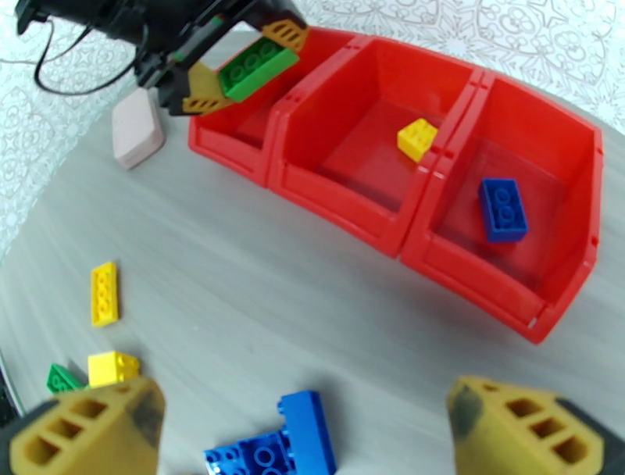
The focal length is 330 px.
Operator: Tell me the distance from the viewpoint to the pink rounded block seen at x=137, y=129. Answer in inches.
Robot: 14.4 inches, roughly.
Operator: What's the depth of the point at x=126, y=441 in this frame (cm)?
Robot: The point at x=126, y=441 sits about 6.3 centimeters away.
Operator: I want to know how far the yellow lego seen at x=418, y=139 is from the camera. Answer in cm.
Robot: 26.6 centimeters.
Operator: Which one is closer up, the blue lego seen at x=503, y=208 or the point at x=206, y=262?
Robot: Going with the blue lego seen at x=503, y=208.
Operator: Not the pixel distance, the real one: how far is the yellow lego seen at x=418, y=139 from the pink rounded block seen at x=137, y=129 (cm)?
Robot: Around 34.2 centimeters, point to point.
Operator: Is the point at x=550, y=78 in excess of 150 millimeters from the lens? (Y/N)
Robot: Y
